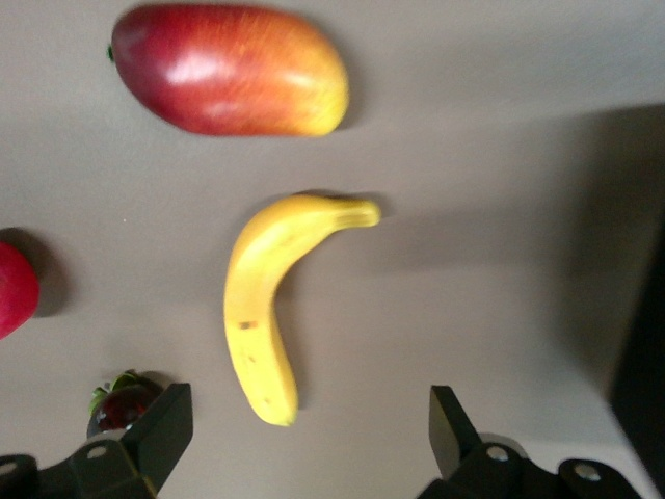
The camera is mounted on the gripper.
I need to know: is the spot at (67, 16) over 40 centimetres from the camera?
Answer: no
what is distance of the spot at (156, 271) to the camera
Answer: around 29.8 centimetres
How far from the camera would you say the spot at (154, 173) is?
Answer: around 26.7 centimetres
Is the spot at (122, 201) less than 40 centimetres from the camera?
Answer: yes
Assess if the spot at (304, 125) is at a larger distance from the camera than the spot at (524, 226).
Answer: no
Can you measure the spot at (154, 173) to the spot at (524, 226)?
Answer: around 24.4 centimetres
Find the depth of the spot at (538, 225).
Answer: around 25.4 centimetres
